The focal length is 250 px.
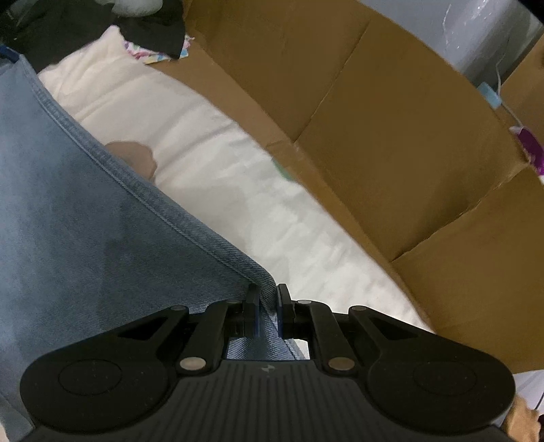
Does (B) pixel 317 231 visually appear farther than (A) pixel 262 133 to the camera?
No

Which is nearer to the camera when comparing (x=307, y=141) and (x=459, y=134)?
(x=459, y=134)

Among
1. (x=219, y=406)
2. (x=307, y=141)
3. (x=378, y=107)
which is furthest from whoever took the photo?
(x=307, y=141)

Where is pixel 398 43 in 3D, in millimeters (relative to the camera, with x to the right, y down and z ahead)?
(119, -185, 172)

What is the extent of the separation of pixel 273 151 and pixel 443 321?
11.75 inches

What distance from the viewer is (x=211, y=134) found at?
0.257m

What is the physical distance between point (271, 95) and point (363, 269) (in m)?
0.267

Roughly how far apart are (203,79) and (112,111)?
175mm

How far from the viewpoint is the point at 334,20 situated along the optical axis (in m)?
0.205

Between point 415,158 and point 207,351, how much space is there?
24.4 cm

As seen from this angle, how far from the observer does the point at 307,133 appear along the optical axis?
0.308m

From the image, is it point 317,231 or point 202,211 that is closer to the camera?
point 202,211

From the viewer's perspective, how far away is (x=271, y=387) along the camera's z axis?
5.0 centimetres

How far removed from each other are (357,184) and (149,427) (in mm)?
290

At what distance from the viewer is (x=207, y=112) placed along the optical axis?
271mm

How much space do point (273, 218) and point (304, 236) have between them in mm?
34

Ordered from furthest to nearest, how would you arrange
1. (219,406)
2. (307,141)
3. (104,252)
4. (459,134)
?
1. (307,141)
2. (459,134)
3. (104,252)
4. (219,406)

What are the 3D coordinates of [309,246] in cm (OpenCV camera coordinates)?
(3.2, 1.2, 24.0)

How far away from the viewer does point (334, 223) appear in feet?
0.886

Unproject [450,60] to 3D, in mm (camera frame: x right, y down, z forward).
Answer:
(197, -197, 183)

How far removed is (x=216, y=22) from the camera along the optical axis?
336 mm

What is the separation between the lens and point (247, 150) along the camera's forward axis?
267mm

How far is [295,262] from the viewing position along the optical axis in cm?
22.5
